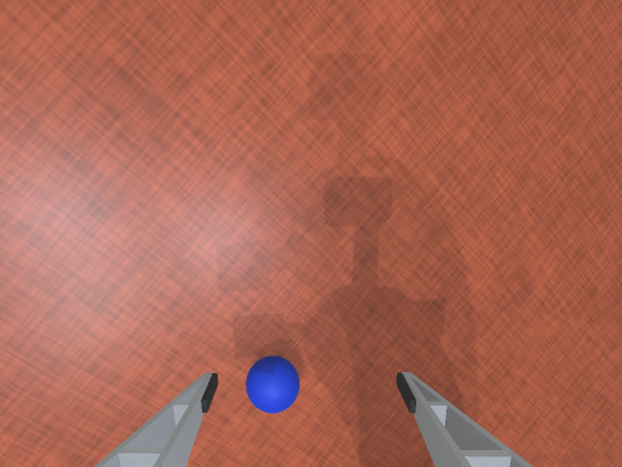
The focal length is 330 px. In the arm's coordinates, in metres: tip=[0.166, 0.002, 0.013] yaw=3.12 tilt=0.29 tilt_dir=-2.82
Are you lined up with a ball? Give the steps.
Ball: pixel (272, 384)
Where the gripper would land: (268, 314)
Gap right in the image ≈ -0.004 m
Gap up in the image ≈ -0.029 m
Image right, in the arm's axes = (cos(yaw), sin(yaw)) = (cos(3.12), sin(3.12)) = (-1.000, 0.022)
Image up, in the arm's axes = (-sin(yaw), cos(yaw)) = (-0.022, -1.000)
Move = gap right × image right + gap up × image up = -0.004 × (-1.000, 0.022) + (-0.029) × (-0.022, -1.000) = (0.005, 0.029) m
Goal = tip + move = (0.166, 0.002) + (0.005, 0.029) = (0.171, 0.031) m
Distance to move = √(0.005² + 0.029²) = 0.029 m
Lined up (within 0.02 m)? 0.029 ≥ 0.02, so no
